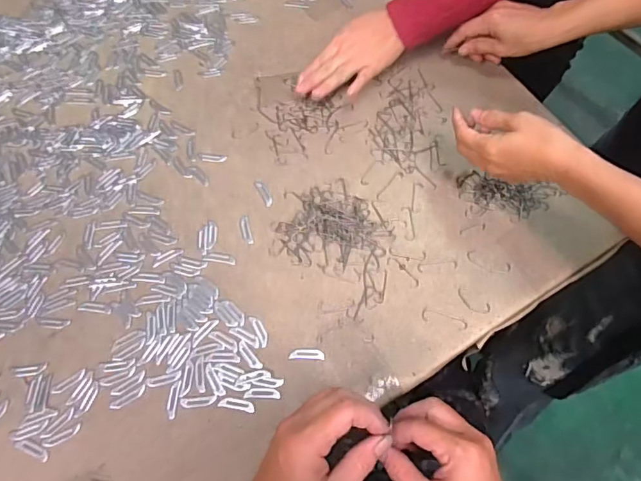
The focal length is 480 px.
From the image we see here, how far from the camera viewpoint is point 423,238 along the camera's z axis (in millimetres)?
543

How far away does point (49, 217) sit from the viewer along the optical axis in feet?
1.835

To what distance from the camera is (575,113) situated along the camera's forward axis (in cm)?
154.0

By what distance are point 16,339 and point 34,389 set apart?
5.8 cm

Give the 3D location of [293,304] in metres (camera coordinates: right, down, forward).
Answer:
(-0.028, 0.069, 0.511)

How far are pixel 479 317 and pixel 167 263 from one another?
0.342 metres

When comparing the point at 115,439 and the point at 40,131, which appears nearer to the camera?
the point at 115,439

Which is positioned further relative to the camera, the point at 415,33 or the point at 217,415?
the point at 415,33

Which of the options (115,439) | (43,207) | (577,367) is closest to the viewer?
(115,439)

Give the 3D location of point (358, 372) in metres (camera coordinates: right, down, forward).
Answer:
(0.038, 0.131, 0.477)

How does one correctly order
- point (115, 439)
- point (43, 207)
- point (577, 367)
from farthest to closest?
1. point (577, 367)
2. point (43, 207)
3. point (115, 439)

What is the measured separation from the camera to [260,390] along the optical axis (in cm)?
47.0

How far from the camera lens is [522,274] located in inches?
20.67

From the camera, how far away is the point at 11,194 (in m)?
0.572

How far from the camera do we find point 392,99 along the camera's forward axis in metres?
0.630

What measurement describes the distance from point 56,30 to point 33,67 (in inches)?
2.85

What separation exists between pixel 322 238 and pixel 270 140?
0.500 feet

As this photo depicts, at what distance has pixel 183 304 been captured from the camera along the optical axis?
20.13 inches

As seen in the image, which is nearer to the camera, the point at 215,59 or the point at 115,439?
the point at 115,439

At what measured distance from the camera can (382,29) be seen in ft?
1.990

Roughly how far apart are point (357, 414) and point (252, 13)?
593 millimetres

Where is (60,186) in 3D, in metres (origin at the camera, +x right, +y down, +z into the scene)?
(-0.308, -0.064, 0.576)

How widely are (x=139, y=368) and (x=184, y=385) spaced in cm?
5.0
